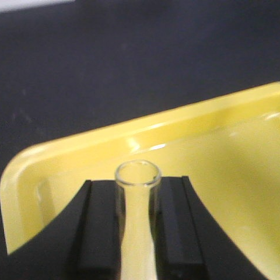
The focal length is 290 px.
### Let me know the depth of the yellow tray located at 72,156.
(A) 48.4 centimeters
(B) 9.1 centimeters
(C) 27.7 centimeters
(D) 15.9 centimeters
C

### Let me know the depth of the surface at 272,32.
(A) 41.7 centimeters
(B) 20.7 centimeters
A

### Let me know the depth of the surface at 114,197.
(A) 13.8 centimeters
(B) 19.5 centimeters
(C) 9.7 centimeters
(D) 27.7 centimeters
C

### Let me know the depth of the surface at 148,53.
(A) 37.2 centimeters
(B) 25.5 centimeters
A

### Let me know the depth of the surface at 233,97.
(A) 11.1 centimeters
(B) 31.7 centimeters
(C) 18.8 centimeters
B

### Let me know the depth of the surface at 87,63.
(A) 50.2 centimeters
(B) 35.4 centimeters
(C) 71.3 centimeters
B

